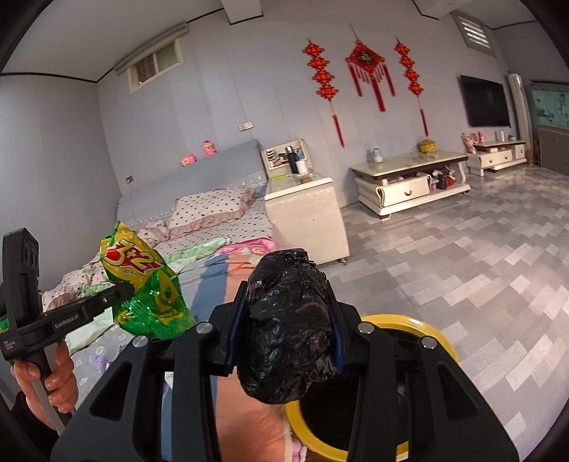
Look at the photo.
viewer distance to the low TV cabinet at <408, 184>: 1.8 meters
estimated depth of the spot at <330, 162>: 2.4 meters
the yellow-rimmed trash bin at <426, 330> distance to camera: 0.3 meters
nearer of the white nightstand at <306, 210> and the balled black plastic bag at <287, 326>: the balled black plastic bag
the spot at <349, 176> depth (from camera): 2.4 meters
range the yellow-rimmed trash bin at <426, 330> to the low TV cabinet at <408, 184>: 1.9 meters
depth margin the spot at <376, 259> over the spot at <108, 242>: 1.3 meters
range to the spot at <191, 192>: 2.1 meters
